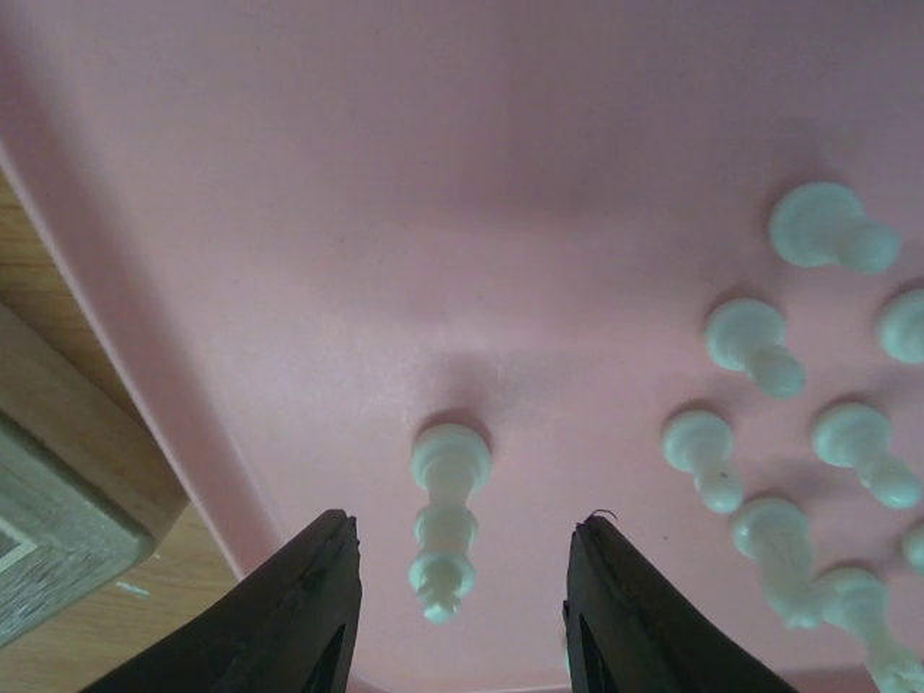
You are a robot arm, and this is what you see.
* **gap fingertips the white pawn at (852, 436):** 4 inches
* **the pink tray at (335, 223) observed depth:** 5 inches
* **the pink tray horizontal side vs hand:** left
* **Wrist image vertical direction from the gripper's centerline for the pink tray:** up
